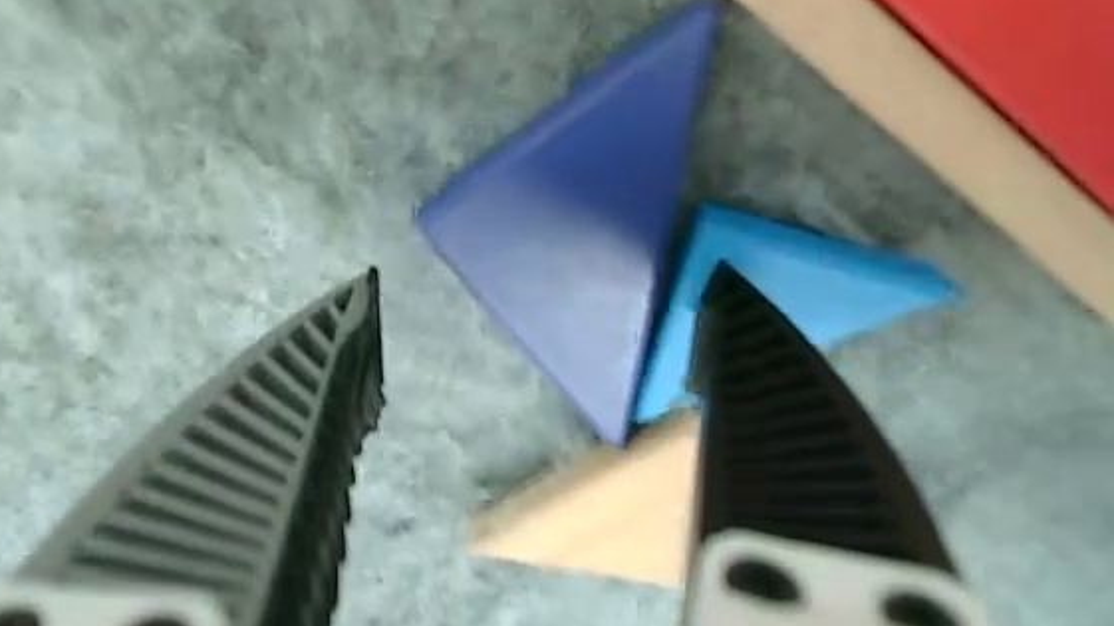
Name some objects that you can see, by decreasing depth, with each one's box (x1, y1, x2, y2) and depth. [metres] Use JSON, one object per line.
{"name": "beige wooden triangle block", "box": [471, 413, 699, 588], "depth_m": 0.138}
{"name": "dark blue triangle block", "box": [633, 205, 959, 423], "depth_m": 0.121}

